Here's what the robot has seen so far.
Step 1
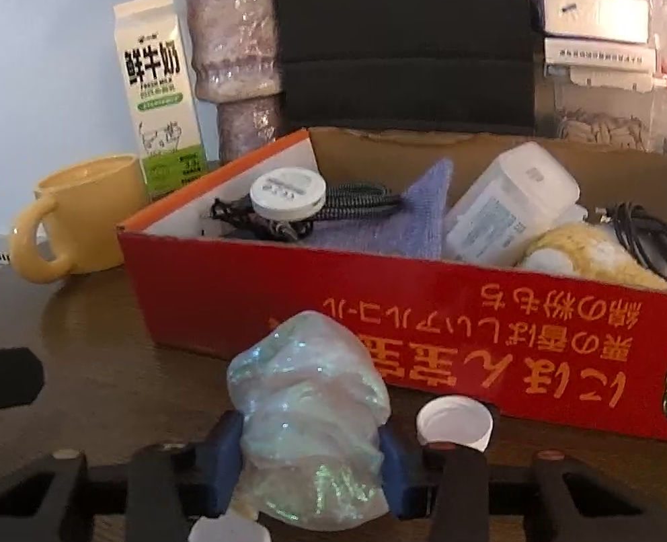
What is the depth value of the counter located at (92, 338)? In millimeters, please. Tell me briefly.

The camera is 287 mm from the counter located at (92, 338).

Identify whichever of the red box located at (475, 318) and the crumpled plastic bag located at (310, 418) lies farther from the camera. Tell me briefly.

The more distant is the red box.

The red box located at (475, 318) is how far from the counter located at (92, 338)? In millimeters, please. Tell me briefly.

Roughly 232 mm.

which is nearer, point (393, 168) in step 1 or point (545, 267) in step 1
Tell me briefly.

Point (545, 267) in step 1 is in front.

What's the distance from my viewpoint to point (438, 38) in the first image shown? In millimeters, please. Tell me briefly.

Estimated at 429 mm.

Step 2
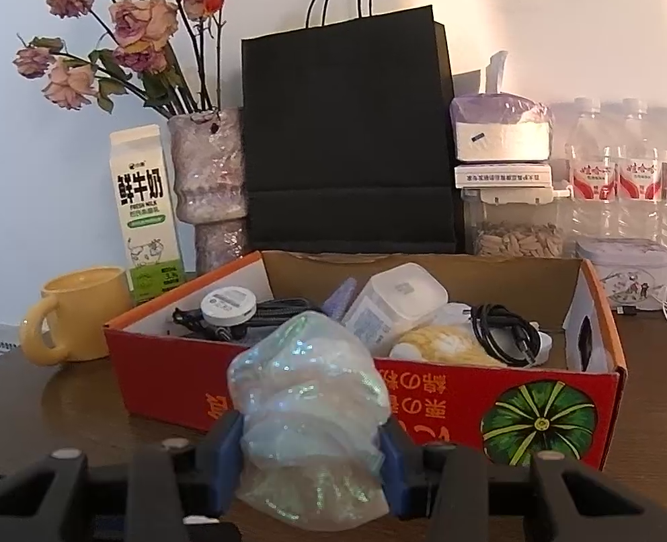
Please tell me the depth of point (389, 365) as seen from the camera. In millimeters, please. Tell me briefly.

245 mm, roughly.

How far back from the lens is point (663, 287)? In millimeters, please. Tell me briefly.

It's roughly 450 mm from the lens.

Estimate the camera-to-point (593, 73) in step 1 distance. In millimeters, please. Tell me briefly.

About 367 mm from the camera.

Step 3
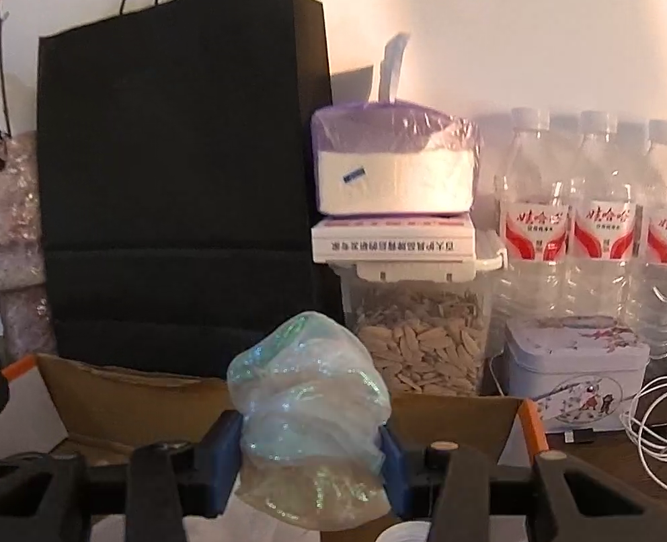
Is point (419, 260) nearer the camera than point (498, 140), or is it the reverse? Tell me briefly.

Point (419, 260).

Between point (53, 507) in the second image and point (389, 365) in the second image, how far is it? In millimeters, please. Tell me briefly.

I get 196 mm.

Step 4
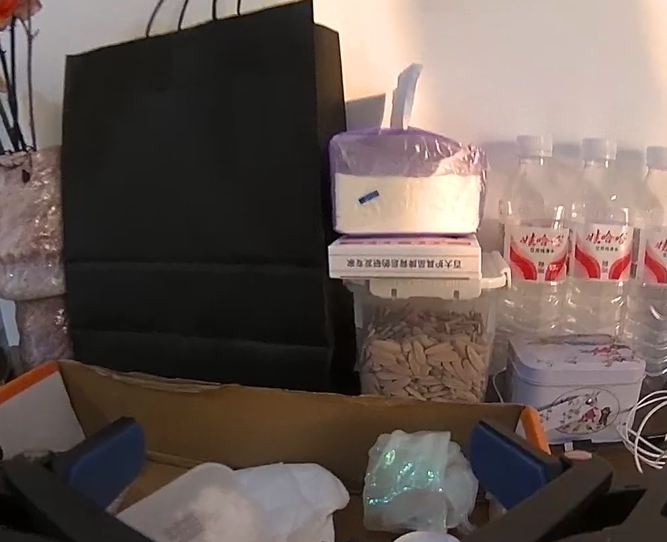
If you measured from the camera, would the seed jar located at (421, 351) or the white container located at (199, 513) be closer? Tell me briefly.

the white container

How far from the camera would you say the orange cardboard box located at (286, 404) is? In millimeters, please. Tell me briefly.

The depth is 286 mm.

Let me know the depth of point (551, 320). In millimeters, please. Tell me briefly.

The depth is 406 mm.

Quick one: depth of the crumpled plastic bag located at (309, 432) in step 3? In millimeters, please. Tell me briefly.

Roughly 120 mm.

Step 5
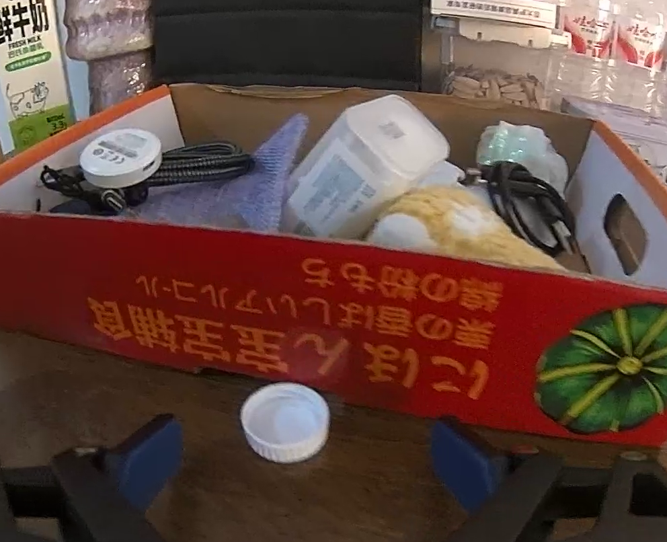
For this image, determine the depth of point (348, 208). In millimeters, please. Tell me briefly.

204 mm or so.

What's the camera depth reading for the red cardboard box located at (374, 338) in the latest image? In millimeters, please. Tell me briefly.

159 mm or so.

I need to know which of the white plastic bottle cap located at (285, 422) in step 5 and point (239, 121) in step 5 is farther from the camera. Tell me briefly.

Point (239, 121) in step 5, by depth.

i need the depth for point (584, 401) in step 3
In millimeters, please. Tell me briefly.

Point (584, 401) in step 3 sits about 312 mm away.

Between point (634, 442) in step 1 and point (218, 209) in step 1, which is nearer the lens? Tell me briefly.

Looks like point (634, 442) in step 1.

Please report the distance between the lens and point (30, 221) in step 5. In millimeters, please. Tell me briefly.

About 166 mm.

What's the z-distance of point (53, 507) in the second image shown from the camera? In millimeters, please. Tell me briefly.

The depth is 63 mm.

